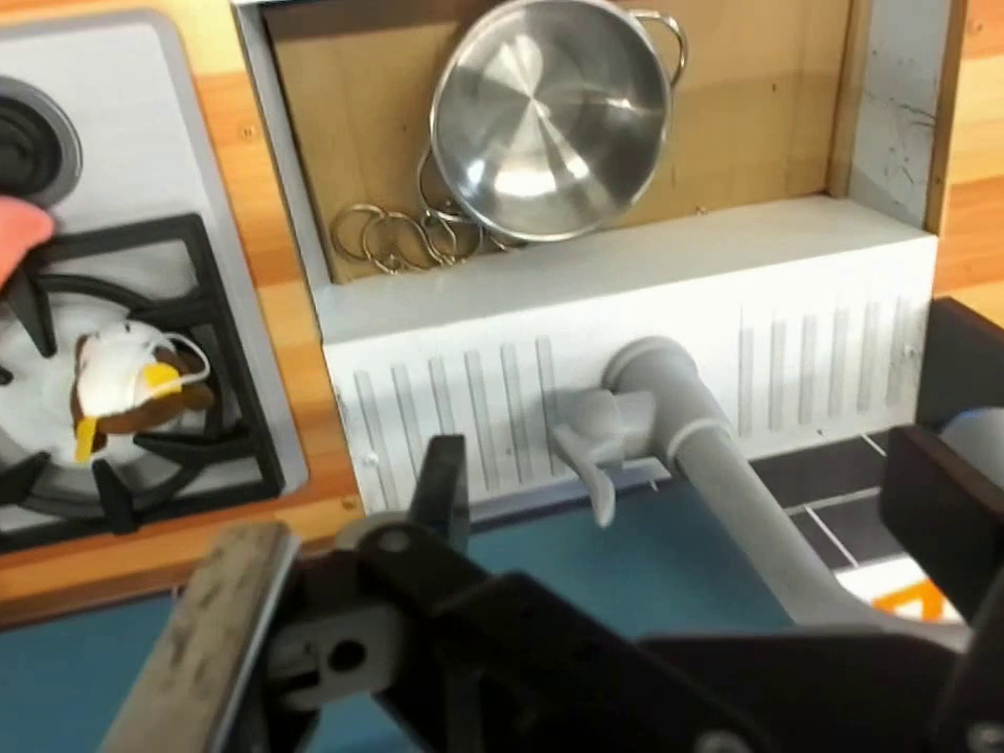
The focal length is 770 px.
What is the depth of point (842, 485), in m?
0.425
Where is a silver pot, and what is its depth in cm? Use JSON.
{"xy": [555, 90], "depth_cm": 39.6}
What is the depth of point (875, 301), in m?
0.415
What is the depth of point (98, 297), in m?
0.315
